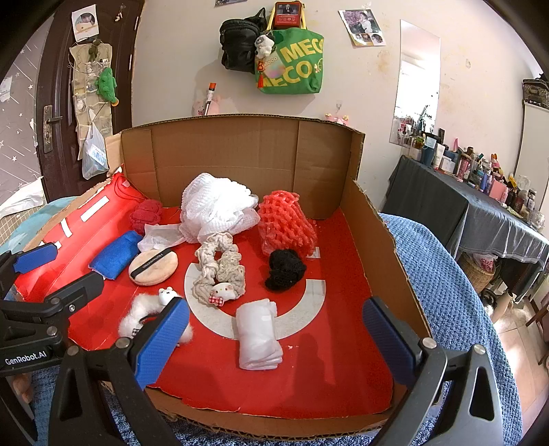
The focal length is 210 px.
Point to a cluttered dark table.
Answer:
[480,202]

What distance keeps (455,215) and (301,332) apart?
0.76m

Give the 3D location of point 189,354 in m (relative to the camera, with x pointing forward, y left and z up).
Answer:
(0.128, 0.062, -0.085)

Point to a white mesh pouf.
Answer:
(216, 206)

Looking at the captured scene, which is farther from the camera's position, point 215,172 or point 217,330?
point 215,172

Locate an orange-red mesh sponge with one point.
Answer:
[285, 223]

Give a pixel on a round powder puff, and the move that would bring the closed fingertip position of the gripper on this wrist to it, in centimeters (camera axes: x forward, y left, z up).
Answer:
[153, 266], offset (4.9, 11.9, 0.9)

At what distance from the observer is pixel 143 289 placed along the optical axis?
0.17 meters

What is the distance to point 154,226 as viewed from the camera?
9.26 inches

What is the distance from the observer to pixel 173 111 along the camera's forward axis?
1055 millimetres

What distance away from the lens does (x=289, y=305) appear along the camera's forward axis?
0.18 metres

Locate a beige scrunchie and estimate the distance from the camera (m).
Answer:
(221, 266), 0.182 m

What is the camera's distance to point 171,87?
95.8 centimetres

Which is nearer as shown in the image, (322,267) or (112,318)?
(112,318)

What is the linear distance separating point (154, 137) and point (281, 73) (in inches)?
33.71

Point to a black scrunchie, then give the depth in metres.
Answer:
(285,269), 0.177 metres

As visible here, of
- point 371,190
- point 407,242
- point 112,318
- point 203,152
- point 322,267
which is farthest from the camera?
point 371,190

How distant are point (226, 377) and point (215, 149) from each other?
25.6 cm

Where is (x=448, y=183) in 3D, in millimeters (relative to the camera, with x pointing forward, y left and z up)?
(628, -718, 227)

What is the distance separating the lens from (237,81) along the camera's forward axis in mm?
929

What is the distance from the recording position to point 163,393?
0.10 meters

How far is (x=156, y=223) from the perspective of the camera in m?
0.25

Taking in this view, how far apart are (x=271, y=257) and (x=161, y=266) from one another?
0.349 ft
